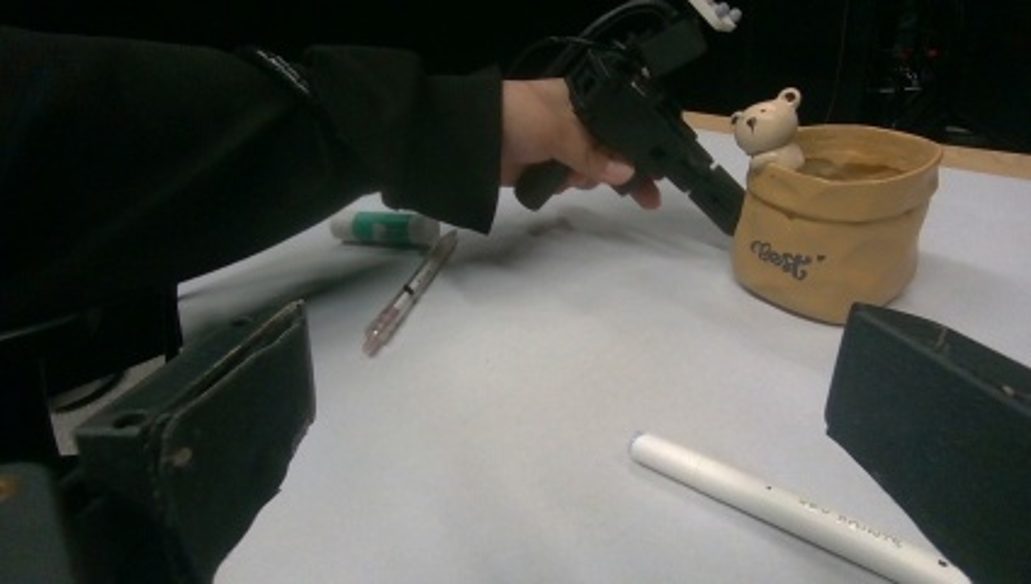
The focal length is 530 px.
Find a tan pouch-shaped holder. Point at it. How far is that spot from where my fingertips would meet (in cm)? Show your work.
Where the fingertips would meet: at (556, 322), depth ≈ 11.2 cm
Tan pouch-shaped holder: at (832, 212), depth ≈ 22.9 cm
Ahead = object depth - fingertip depth = 22.9 - 11.2 = 11.7 cm
Right of the fingertips ≈ 13.0 cm
Down from the fingertips ≈ -4.1 cm
Straight-line distance = √(ahead² + right² + down²) = √(11.7² + 13.0² + (-4.1)²) = 18.0 cm
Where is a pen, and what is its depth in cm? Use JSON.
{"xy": [380, 329], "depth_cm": 32.3}
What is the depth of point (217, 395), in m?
0.07
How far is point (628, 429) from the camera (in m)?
0.23
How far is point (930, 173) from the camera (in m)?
0.22
